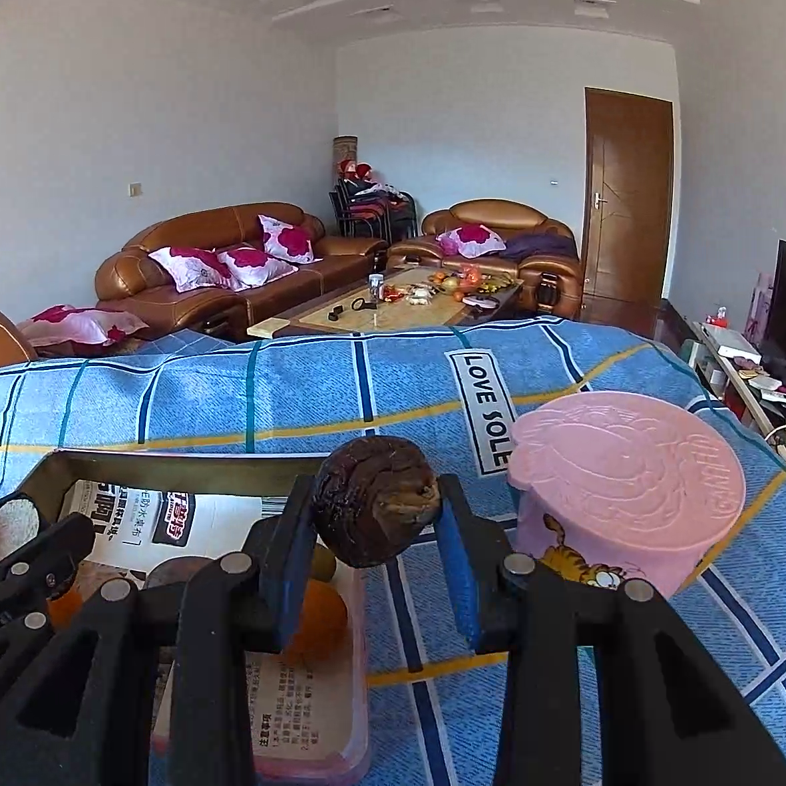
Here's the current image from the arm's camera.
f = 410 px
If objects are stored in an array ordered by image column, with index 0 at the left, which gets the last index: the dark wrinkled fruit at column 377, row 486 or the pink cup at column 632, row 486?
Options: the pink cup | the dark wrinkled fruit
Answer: the pink cup
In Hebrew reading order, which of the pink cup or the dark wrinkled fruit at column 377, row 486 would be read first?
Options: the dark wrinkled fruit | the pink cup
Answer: the pink cup
